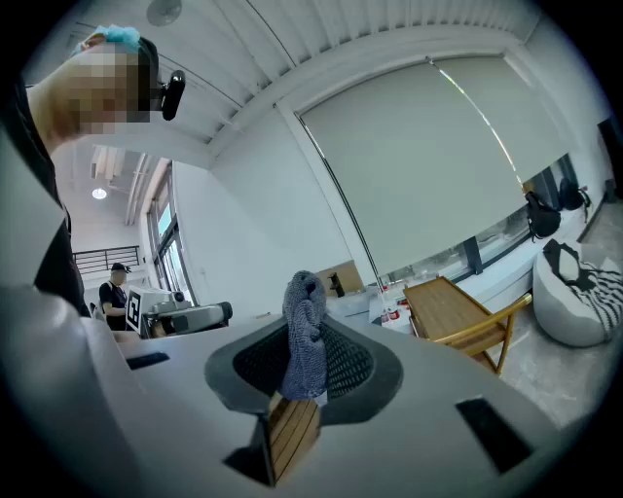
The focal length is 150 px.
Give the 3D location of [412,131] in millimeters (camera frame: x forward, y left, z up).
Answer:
(949, -913, 997)

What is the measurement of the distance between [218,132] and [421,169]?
2222mm

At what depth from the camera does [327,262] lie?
111.3cm

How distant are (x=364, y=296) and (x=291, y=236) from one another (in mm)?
724

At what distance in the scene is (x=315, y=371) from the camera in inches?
3.07

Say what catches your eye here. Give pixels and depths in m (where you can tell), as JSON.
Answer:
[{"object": "shelf", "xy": [454, 306]}, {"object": "cloth", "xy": [305, 334], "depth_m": 0.087}]

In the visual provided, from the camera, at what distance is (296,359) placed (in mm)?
83

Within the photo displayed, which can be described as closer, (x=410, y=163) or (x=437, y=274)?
(x=437, y=274)

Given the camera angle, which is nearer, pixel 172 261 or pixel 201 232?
pixel 201 232

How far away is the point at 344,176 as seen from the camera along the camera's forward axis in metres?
1.216

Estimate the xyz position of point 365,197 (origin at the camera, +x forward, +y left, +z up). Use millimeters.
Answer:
(1163, -475, 390)

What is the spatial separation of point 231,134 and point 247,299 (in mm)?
1880

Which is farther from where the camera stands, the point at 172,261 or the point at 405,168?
the point at 172,261

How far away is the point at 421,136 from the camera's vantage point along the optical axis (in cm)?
92.6

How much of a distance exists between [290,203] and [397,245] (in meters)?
0.950

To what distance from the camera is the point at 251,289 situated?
1438mm

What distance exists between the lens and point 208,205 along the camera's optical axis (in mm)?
1622

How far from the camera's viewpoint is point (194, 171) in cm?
176.1
